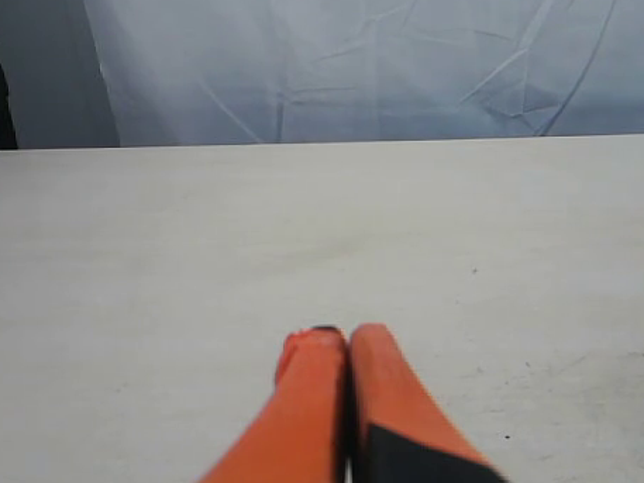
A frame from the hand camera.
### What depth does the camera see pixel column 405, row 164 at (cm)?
I'd say 64.2 cm.

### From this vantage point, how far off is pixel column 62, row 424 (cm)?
I'd estimate 39.3 cm.

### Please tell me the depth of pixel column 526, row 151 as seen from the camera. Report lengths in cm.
64.9 cm from the camera.

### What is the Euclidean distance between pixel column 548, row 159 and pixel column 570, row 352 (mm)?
That's roughly 267 mm.

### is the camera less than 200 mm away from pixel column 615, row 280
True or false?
false

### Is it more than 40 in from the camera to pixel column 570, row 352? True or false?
false

